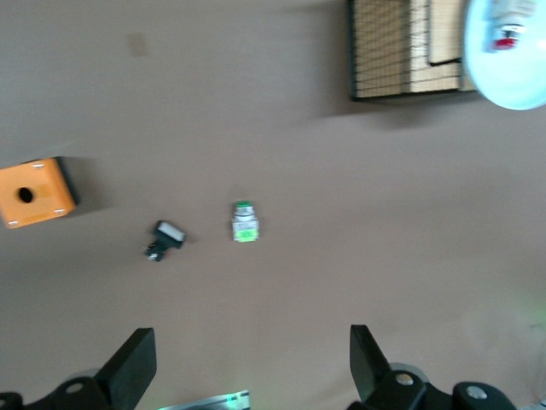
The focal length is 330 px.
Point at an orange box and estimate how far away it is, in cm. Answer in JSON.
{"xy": [35, 188], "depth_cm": 43.0}
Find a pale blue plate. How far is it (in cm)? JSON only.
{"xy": [508, 76], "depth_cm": 42.0}
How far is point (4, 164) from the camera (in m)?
0.470
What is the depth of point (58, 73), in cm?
45.5
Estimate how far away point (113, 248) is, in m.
0.536
